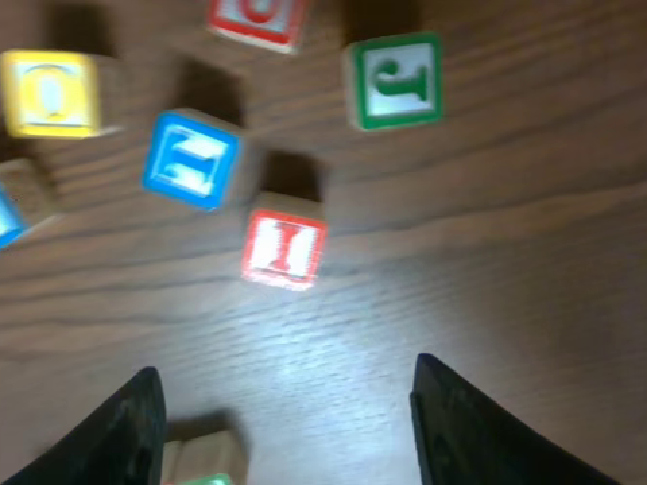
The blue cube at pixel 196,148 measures 0.031 m across.
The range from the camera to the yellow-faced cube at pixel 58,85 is 0.157 m.
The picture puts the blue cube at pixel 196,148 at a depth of 0.163 m.
